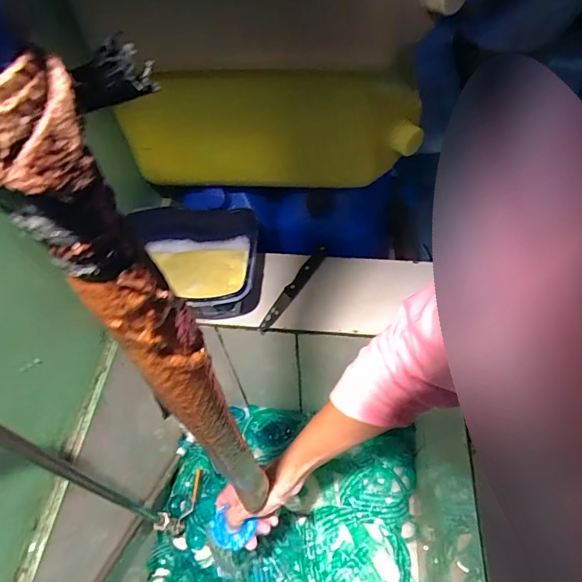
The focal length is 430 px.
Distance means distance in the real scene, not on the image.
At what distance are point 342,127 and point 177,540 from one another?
29.14 inches

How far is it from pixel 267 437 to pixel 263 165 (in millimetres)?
541

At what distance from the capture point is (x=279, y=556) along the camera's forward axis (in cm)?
76.0

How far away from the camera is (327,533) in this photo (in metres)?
0.774

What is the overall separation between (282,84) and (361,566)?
0.769 metres

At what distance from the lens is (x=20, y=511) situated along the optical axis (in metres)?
0.457

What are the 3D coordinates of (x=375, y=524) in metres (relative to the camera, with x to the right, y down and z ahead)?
(0.152, 0.422, 0.774)

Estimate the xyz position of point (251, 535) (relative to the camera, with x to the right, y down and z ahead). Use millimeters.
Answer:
(-52, 322, 565)

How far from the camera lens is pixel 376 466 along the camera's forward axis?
2.688 ft

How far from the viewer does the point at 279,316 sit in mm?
612

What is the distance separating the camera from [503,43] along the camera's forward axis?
1.119m

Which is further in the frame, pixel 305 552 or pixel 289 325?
pixel 305 552

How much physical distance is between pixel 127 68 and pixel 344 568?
2.746 feet

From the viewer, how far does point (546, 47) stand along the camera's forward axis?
1.185 meters

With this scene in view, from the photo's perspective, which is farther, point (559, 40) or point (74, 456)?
point (559, 40)

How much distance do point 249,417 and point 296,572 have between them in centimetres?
28.2

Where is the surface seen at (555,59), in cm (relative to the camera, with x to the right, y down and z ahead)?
(74.9, -65.6, 121.4)

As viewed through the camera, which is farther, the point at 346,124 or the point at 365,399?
the point at 346,124

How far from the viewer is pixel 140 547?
748 millimetres

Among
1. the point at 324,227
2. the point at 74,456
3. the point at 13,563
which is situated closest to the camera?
the point at 13,563

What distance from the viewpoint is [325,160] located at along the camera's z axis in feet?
1.947

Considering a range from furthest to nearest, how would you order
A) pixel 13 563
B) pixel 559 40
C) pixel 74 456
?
pixel 559 40, pixel 74 456, pixel 13 563

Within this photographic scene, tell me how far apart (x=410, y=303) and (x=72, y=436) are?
43.6 cm
